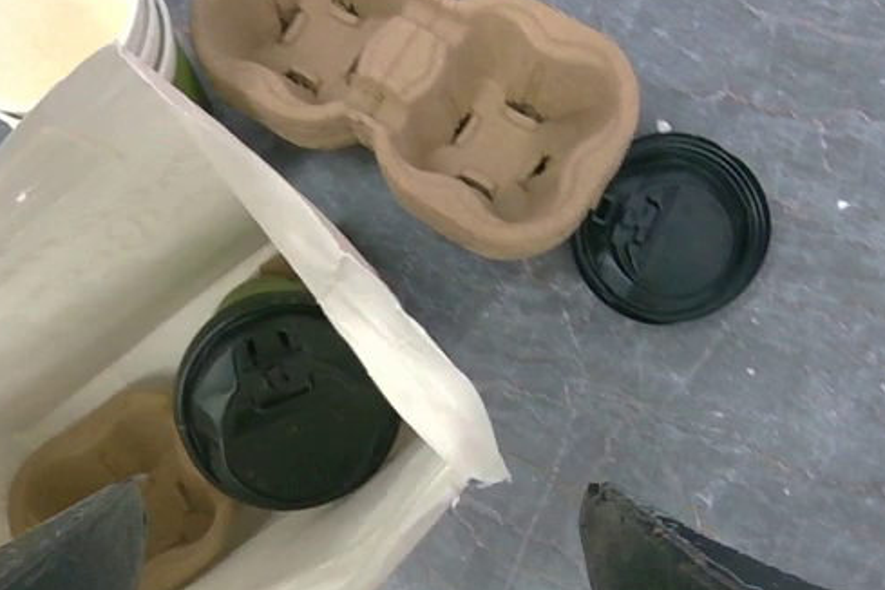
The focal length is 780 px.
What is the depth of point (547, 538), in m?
0.407
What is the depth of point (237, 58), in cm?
38.6
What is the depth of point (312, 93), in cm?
40.3
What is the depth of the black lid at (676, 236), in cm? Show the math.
Actual size: about 9.2 cm
Edge pixels: (627, 315), (728, 154)
Apparent size = sqrt((728 - 627)^2 + (315 - 154)^2) = 190 px
Distance = focal length * actual size / apparent size = 780 * 9.2 / 190 = 37.8 cm
